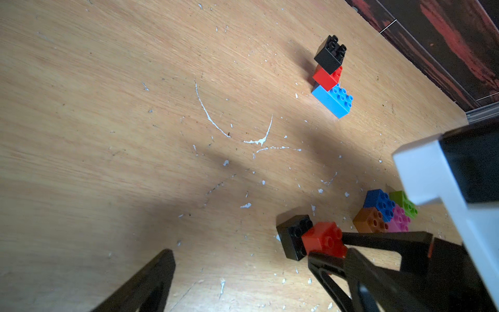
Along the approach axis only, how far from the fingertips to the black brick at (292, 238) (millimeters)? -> 55
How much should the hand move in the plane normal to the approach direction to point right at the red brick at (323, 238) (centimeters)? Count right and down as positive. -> [6.0, 4.0]
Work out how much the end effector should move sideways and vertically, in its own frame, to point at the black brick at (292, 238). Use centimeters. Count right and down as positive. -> [3.6, 5.2]
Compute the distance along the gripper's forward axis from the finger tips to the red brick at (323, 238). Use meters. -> 0.045
